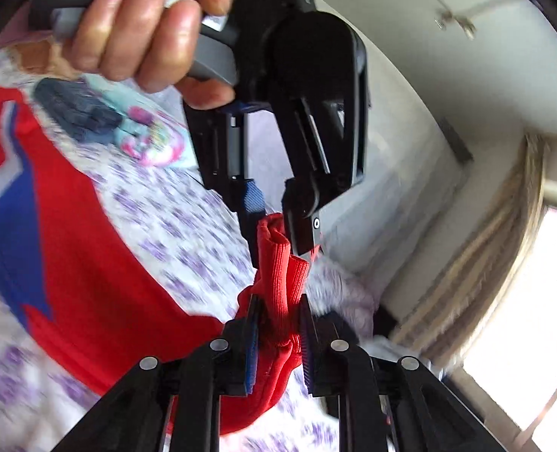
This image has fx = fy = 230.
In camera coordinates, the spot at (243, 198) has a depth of 14 cm.
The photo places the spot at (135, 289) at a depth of 19 cm.
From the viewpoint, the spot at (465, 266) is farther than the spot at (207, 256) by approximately 28 cm.
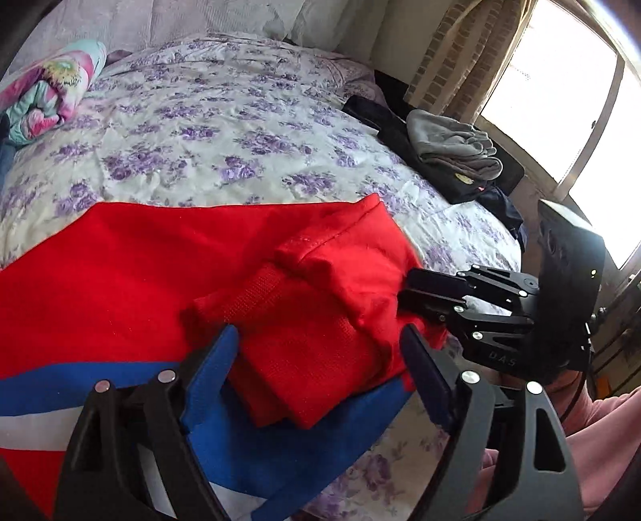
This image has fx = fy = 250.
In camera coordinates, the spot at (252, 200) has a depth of 20 cm.
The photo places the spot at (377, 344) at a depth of 12 cm.
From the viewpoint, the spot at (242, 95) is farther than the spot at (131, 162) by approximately 22 cm.
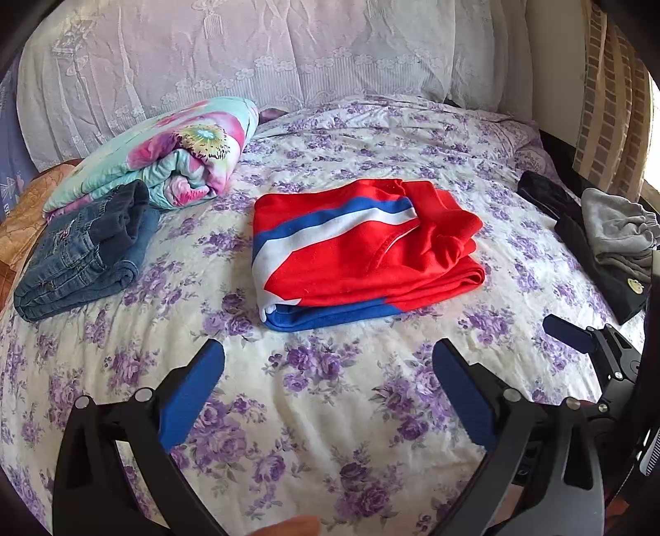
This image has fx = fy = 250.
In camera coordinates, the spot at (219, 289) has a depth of 21 cm.
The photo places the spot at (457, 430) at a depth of 13 cm.
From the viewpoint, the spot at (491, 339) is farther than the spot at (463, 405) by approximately 11 cm.
